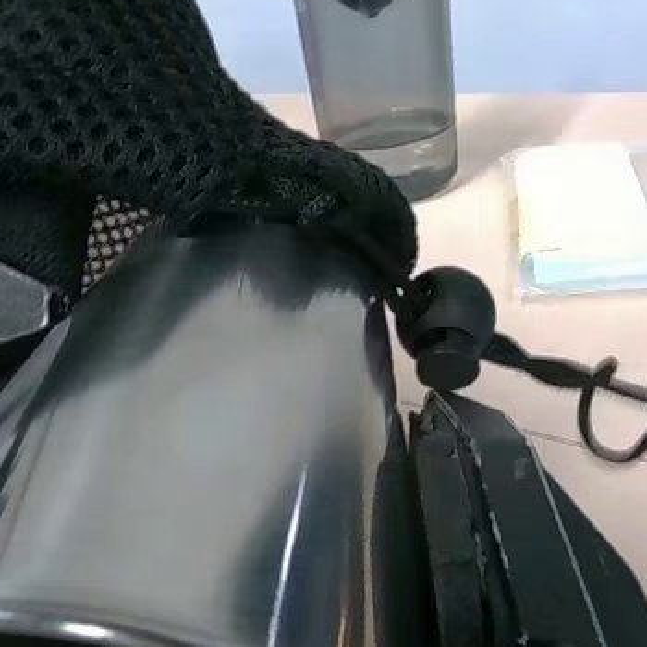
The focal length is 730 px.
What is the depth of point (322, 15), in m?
0.39
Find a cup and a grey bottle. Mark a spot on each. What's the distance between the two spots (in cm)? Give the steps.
Cup: at (161, 509), depth ≈ 5.3 cm
Grey bottle: at (370, 48), depth ≈ 38.5 cm
Offset in the image plane ≈ 17.2 cm
Depth offset = 38.5 − 5.3 = 33.2 cm
Straight-line distance = √(offset in the image plane² + depth offset²) = √(17.2² + 33.2²) = 37.4 cm
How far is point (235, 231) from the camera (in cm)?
8.8
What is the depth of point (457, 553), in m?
0.06
